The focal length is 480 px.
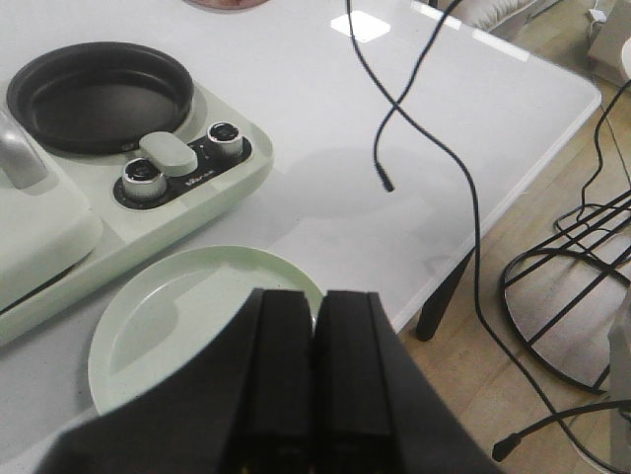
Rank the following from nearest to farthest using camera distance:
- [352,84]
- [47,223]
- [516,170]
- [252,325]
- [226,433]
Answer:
[226,433]
[252,325]
[47,223]
[516,170]
[352,84]

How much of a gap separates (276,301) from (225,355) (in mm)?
25

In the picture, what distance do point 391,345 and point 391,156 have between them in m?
0.50

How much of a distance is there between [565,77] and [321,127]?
0.43 metres

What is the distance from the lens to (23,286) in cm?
32.1

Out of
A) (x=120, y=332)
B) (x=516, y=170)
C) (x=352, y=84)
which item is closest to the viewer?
(x=120, y=332)

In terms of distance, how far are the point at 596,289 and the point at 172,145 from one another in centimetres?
152.6

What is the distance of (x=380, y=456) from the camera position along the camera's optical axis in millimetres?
70

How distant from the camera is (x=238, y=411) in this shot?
7.1cm

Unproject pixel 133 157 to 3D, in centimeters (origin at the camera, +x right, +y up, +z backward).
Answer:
(-16.6, 5.2, -44.0)

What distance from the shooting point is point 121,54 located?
1.732 feet

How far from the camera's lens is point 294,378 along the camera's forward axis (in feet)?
0.27

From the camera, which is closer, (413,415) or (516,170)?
(413,415)

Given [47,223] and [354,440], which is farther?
[47,223]

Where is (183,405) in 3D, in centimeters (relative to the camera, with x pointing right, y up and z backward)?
(-1.9, -2.8, -7.1)

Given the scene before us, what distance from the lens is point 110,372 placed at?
35.9 centimetres

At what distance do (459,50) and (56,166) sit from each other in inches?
25.16

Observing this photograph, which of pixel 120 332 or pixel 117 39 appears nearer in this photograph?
pixel 120 332

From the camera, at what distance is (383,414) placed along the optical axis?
74 mm

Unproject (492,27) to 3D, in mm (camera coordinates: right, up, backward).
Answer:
(638, 679, -1765)

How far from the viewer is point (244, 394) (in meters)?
0.08

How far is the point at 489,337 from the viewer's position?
1.35m

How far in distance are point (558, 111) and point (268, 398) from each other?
0.73 meters
